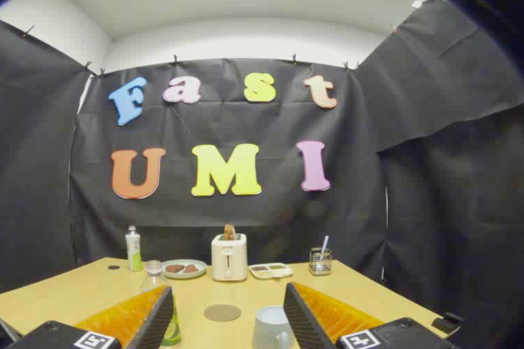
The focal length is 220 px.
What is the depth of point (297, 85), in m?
1.166
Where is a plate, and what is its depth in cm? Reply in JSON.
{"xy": [184, 268], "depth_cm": 86.8}
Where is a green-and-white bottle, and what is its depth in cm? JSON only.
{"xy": [134, 249], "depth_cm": 83.8}
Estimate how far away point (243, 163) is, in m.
1.126
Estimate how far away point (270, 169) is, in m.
1.116
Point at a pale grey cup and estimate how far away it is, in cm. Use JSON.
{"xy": [273, 333], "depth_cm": 30.4}
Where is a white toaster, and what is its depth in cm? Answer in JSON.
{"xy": [229, 257], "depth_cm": 75.6}
